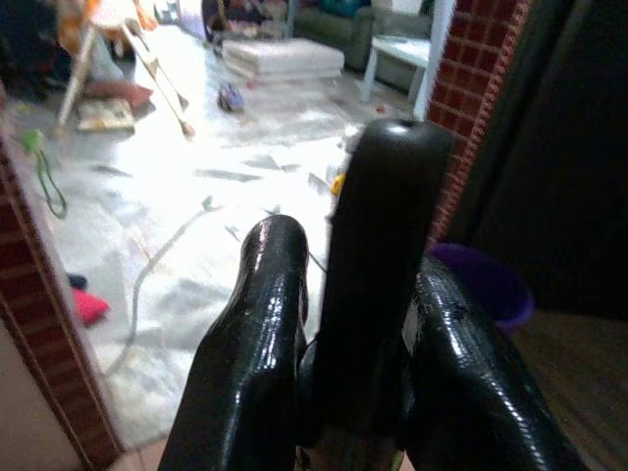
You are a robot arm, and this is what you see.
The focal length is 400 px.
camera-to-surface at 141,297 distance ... 1167 millimeters
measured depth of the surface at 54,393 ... 665 millimeters
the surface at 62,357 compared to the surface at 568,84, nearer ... the surface at 62,357
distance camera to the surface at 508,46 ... 853 millimeters
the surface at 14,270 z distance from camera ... 517 millimeters
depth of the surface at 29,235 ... 503 millimeters
